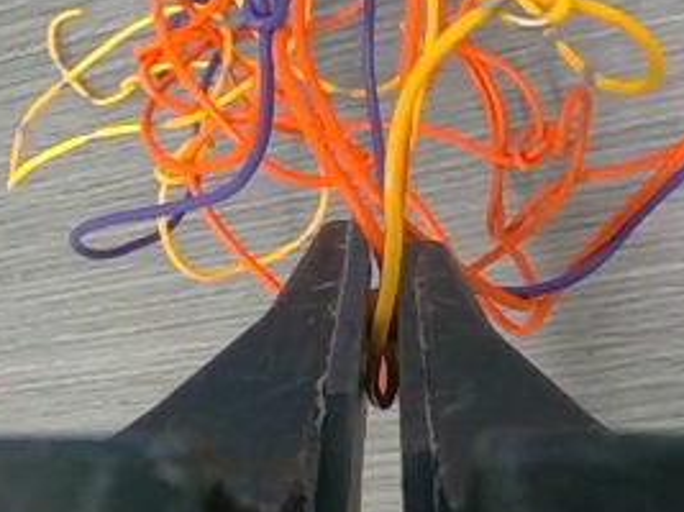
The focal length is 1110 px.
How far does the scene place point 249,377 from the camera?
0.316ft

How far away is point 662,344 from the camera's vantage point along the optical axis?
234 millimetres

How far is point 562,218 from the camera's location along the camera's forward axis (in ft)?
0.796

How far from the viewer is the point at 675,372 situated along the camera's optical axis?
0.233 metres

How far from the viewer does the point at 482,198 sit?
0.819ft

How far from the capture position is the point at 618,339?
23.8 centimetres

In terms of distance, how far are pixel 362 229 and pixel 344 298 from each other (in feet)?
0.100

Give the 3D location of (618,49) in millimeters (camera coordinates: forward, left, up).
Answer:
(239, -61, 46)

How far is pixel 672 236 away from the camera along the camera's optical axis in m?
0.234

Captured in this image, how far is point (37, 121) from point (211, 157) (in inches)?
2.19

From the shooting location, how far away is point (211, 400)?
0.092 metres

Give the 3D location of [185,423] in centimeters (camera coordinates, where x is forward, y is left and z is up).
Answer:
(8.6, 1.2, -1.2)

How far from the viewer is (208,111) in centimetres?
26.1

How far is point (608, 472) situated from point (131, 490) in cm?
1.5

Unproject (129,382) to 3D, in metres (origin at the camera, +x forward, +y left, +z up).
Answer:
(0.284, 0.052, -0.031)
